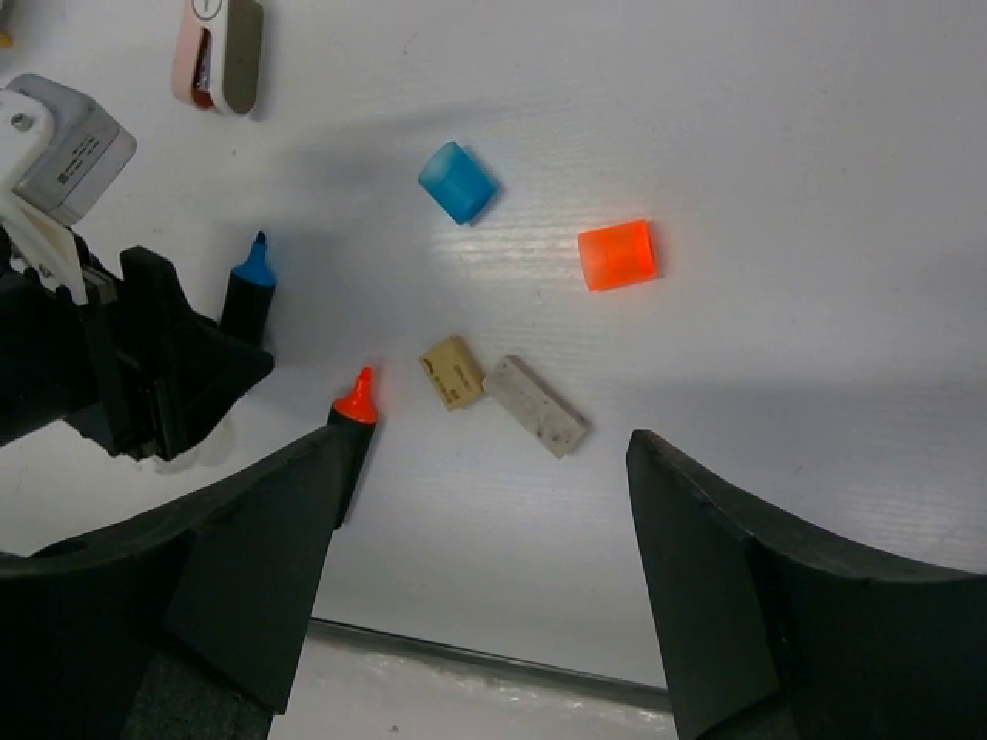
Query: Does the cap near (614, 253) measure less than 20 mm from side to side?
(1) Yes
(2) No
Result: (2)
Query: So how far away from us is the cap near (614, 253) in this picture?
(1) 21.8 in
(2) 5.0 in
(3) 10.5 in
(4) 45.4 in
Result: (3)
